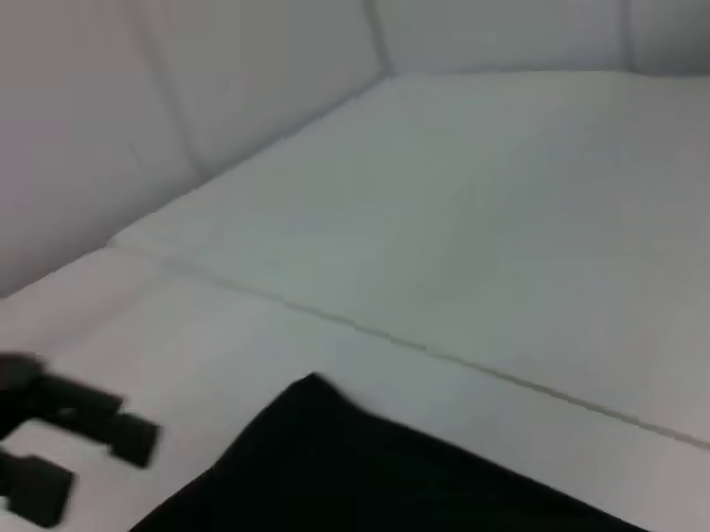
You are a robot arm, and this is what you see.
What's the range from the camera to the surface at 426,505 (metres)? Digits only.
0.372
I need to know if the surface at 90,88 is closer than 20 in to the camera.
No
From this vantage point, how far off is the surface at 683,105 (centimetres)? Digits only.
75.1
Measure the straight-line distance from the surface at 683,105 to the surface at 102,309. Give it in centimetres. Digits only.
65.8
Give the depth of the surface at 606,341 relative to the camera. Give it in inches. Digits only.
17.9
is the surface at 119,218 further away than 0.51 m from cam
Yes
